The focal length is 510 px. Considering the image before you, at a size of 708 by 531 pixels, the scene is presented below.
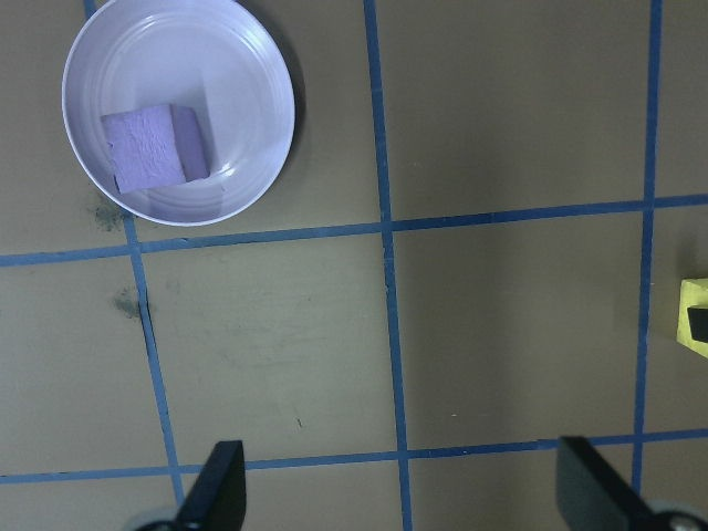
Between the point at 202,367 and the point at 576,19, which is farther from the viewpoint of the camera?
the point at 202,367

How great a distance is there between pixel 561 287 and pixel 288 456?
0.321m

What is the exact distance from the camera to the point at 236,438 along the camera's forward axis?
0.524 m

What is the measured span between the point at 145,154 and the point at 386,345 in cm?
27.4

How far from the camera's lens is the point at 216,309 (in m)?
0.494

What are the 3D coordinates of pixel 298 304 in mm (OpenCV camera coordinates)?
(-60, 41, 491)

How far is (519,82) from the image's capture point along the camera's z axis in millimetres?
443

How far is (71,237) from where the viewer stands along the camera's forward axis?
0.481m

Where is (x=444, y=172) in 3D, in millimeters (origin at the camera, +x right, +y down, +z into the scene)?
(76, -82, 461)

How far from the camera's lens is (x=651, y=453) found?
51.9 centimetres

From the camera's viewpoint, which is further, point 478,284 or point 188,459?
point 188,459

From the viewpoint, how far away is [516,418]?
1.684ft

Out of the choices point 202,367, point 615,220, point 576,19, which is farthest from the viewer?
point 202,367

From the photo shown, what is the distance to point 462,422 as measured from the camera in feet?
1.689

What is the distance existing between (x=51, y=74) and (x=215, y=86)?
5.76 inches

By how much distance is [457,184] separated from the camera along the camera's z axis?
1.520 ft

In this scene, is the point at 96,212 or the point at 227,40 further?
the point at 96,212

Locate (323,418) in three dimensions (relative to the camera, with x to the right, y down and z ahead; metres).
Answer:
(-0.037, 0.158, 0.517)

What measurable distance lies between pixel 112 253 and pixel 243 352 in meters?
0.155

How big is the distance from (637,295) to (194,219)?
41.6cm

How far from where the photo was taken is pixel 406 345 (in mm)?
498

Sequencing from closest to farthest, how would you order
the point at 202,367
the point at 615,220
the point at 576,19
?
the point at 576,19 → the point at 615,220 → the point at 202,367
